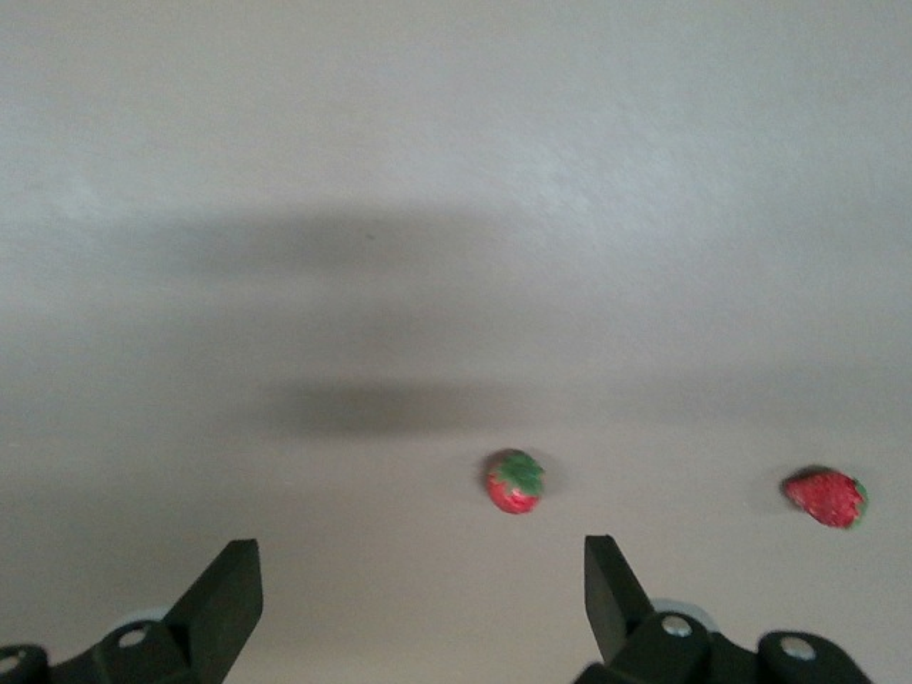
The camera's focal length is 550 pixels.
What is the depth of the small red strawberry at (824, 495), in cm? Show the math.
True size ~ 2.9 cm
Opposite edges: (813, 517), (837, 470)
Size in the image = sqrt((837 - 813)**2 + (517 - 470)**2) = 53 px
Distance = focal length * true size / size in the image = 550 * 2.9 / 53 = 30.1 cm
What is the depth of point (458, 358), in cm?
30.3
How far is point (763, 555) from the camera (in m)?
0.33
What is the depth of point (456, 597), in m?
0.34
